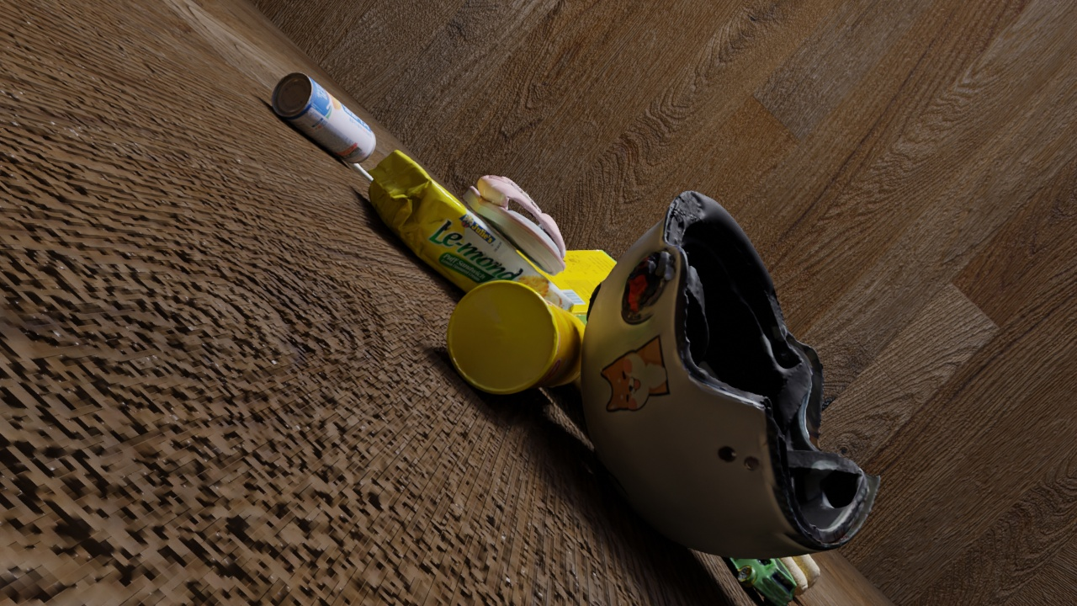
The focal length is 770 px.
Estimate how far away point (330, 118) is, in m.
0.867
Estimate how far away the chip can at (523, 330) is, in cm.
58.0
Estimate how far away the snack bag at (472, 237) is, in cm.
82.4
